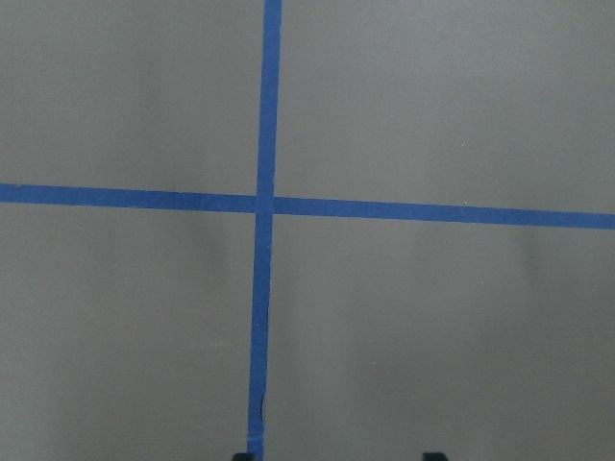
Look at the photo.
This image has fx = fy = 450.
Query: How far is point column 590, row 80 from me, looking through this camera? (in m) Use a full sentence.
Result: Along the camera's viewing axis, point column 590, row 80 is 0.288 m out.
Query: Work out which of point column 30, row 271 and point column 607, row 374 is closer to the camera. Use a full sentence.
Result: Out of point column 30, row 271 and point column 607, row 374, closest to the camera is point column 30, row 271.
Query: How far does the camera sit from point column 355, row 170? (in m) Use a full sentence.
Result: In camera coordinates, point column 355, row 170 has a depth of 0.270 m.
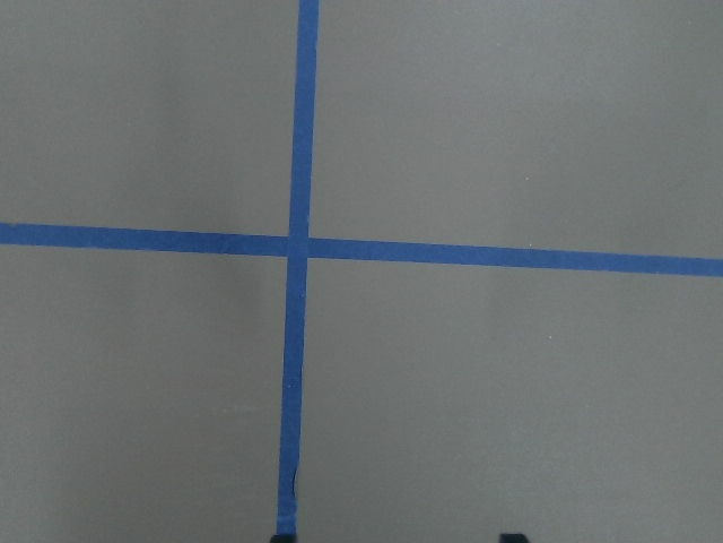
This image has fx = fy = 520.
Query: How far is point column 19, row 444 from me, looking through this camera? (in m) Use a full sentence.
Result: Along the camera's viewing axis, point column 19, row 444 is 0.251 m out.
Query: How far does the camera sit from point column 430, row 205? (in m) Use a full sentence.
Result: In camera coordinates, point column 430, row 205 has a depth of 0.277 m.
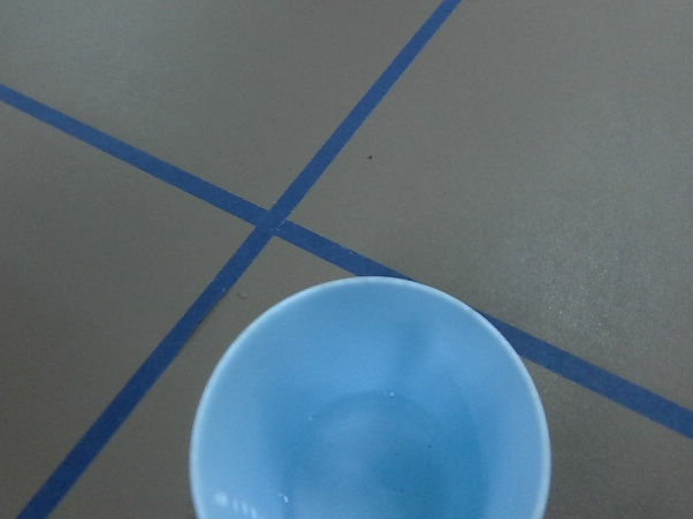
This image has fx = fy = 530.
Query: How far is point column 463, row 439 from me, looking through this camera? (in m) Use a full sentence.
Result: Along the camera's viewing axis, point column 463, row 439 is 0.168 m out.
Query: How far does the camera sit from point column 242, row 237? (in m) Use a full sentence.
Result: In camera coordinates, point column 242, row 237 has a depth of 0.247 m.
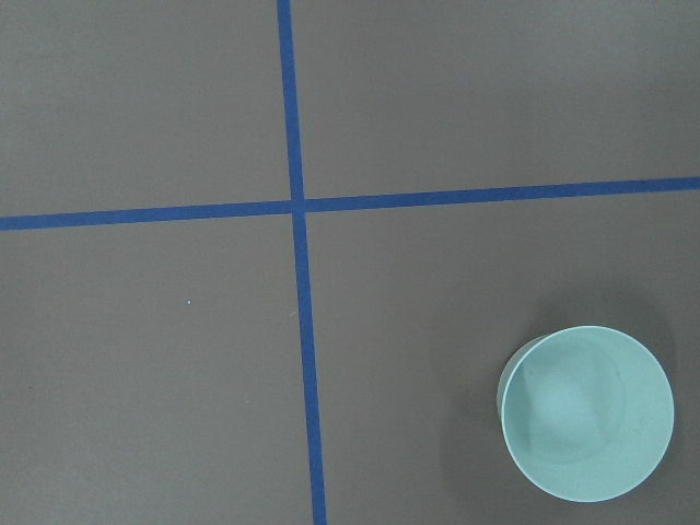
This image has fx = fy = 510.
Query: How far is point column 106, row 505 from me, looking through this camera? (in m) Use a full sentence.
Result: Along the camera's viewing axis, point column 106, row 505 is 0.388 m out.
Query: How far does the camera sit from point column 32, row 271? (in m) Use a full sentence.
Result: In camera coordinates, point column 32, row 271 has a depth of 0.387 m.
